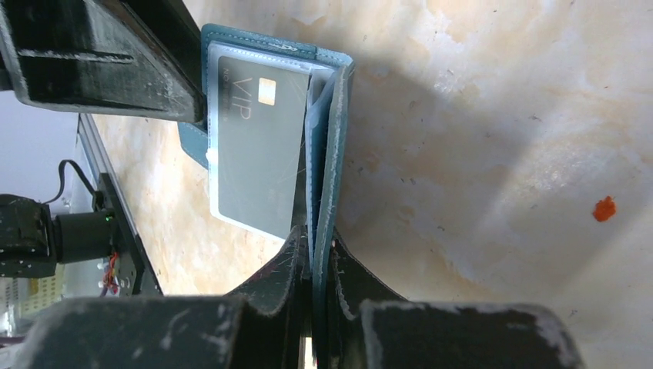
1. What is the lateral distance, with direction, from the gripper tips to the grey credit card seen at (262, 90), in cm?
2.3cm to the left
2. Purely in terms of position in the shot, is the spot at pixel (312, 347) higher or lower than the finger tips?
Lower
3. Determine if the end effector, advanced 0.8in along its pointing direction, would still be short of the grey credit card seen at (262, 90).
Yes
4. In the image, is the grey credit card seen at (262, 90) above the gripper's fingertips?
Yes
